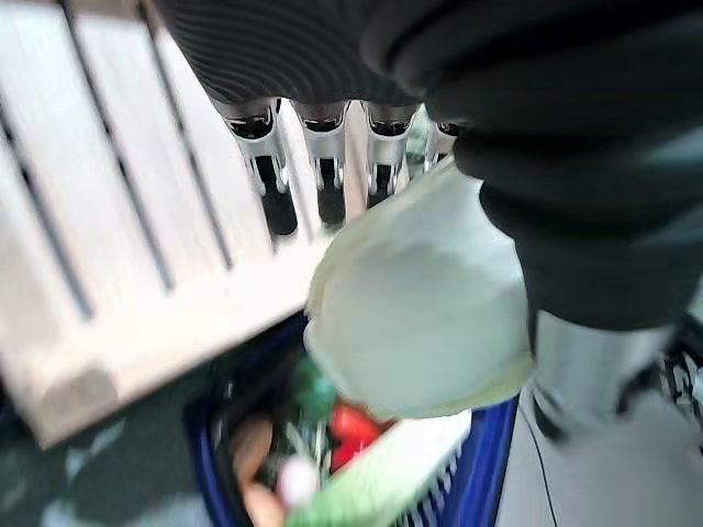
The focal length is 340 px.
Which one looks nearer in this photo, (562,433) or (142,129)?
(562,433)

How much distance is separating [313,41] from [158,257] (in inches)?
14.97

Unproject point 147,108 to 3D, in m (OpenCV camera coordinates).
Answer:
(-0.226, -0.189, 0.371)

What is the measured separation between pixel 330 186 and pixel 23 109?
0.308 meters

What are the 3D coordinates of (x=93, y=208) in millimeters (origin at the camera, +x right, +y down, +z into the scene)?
(-255, -73, 334)

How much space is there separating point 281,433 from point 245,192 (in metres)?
0.351

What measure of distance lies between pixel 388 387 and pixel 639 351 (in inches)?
2.79

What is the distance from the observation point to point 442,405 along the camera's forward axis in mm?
118

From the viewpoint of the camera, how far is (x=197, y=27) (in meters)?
0.064

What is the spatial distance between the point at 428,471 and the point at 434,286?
16.52 inches

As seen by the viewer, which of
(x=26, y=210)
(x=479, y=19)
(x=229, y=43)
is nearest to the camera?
(x=479, y=19)

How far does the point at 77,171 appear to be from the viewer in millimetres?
324

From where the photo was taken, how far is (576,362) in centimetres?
7.6

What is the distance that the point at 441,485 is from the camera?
43.7cm

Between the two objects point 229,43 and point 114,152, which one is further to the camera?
point 114,152

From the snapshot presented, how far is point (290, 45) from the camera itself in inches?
2.52

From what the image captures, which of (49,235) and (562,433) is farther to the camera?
(49,235)

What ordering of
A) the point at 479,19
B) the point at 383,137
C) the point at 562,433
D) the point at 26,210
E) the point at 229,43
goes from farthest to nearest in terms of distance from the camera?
1. the point at 26,210
2. the point at 383,137
3. the point at 562,433
4. the point at 229,43
5. the point at 479,19

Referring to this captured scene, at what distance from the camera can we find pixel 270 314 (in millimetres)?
333

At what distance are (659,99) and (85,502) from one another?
0.730m

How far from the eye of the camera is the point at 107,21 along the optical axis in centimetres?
34.3

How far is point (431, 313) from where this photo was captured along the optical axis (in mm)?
107

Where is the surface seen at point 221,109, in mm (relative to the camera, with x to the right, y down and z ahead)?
(-40, -51, 100)
